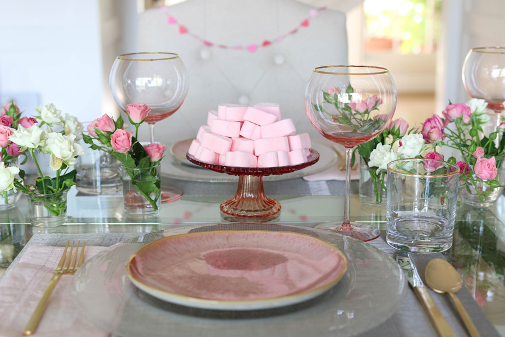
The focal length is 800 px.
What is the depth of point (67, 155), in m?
1.068
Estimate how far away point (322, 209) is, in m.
1.177
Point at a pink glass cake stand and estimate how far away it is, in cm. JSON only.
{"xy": [253, 187], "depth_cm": 115.0}
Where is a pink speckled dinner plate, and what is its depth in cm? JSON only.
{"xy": [237, 269], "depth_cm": 88.6}
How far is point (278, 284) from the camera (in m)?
0.857
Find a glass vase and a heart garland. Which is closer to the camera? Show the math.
Glass vase: pixel (141, 191), depth ≈ 112.7 cm
Heart garland: pixel (244, 46), depth ≈ 198.4 cm
Comparison: 112.7 < 198.4
Answer: glass vase
